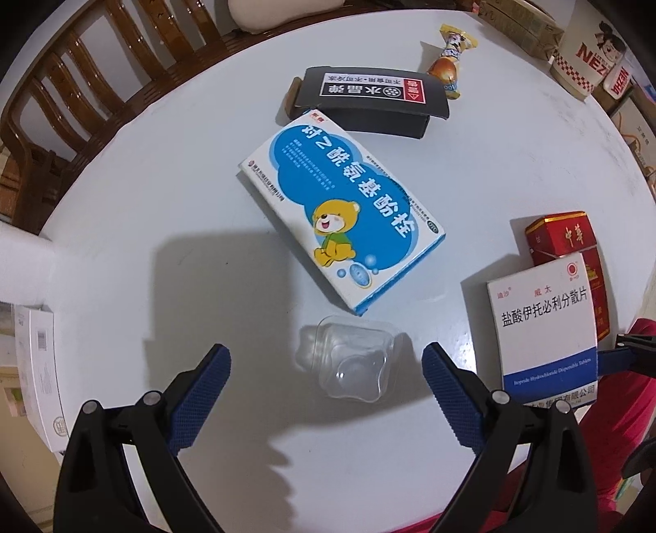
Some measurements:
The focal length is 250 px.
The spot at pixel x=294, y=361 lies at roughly 0.13 m from the camera.
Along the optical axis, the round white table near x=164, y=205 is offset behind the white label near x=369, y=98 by 0.03 m.
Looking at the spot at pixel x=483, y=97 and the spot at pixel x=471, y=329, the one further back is the spot at pixel x=483, y=97.
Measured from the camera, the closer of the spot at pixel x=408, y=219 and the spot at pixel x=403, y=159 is the spot at pixel x=408, y=219.
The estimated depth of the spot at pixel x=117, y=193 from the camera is 0.17 m.
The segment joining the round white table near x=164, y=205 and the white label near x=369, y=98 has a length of 0.16 m.
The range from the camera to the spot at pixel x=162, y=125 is 0.18 m.
